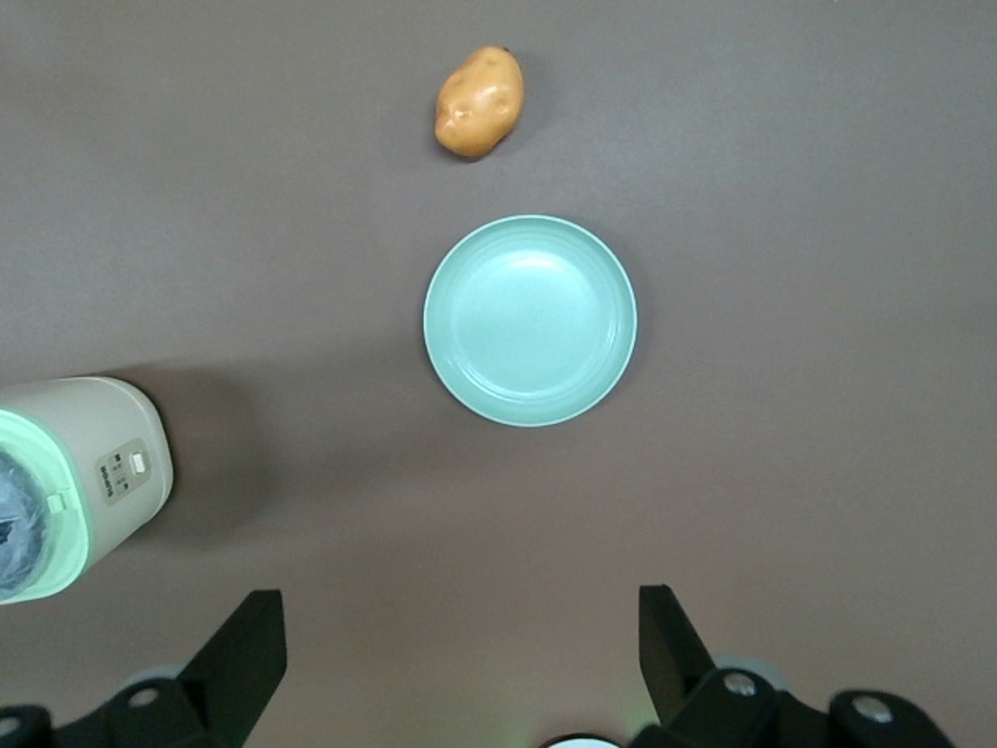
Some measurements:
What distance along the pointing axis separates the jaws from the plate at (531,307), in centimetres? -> 43.1 cm
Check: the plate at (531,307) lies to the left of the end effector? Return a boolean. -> false
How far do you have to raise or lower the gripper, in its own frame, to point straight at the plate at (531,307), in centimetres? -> up 6.3 cm
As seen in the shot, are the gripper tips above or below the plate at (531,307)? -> below
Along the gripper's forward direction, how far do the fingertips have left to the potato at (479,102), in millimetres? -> 369 mm
